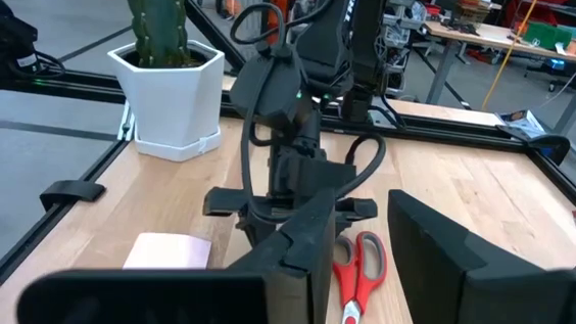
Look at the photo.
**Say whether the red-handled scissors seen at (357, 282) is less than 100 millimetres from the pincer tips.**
Nope.

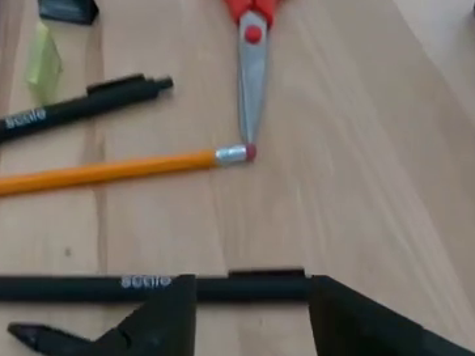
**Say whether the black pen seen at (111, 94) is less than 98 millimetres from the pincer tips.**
Nope.

